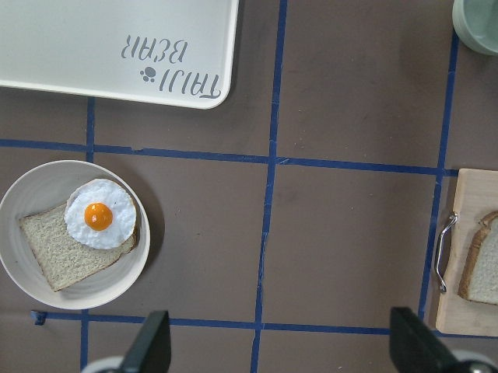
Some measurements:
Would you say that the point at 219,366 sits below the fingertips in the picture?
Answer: yes
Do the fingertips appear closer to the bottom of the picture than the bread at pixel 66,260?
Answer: yes
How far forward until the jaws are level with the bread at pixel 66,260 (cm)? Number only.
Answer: 29.8
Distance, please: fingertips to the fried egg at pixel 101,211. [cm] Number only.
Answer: 35.2
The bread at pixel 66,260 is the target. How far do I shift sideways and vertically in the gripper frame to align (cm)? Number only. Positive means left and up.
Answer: (+25.3, -6.8)
